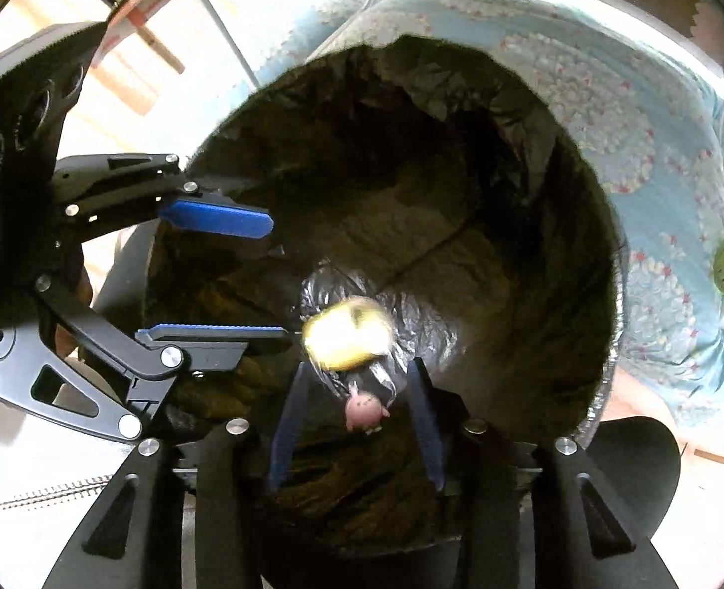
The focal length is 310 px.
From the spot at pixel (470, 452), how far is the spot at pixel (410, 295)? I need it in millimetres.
185 mm
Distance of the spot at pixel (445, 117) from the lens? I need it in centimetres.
10.3 cm
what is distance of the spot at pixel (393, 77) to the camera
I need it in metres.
0.109 m
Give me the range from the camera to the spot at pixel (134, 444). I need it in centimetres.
6.6 cm
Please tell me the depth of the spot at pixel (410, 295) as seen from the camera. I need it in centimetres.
24.8 cm
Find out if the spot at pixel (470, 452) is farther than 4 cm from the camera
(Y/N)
Y
